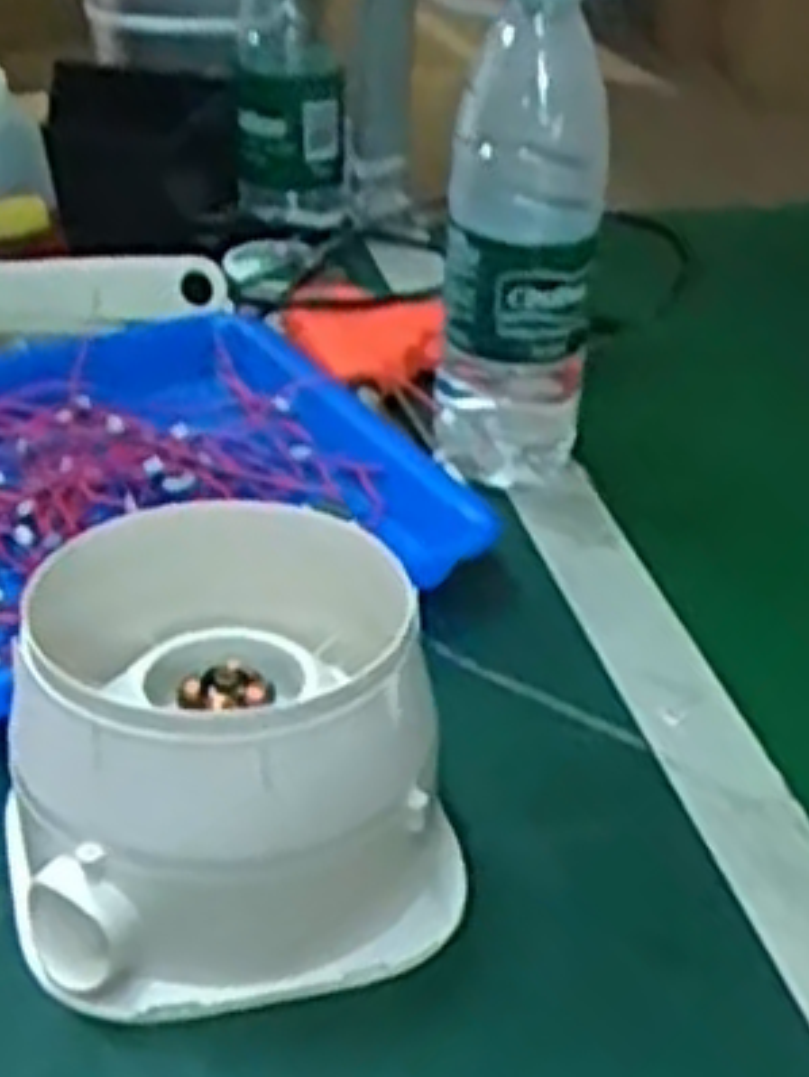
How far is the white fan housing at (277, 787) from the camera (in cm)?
51.3
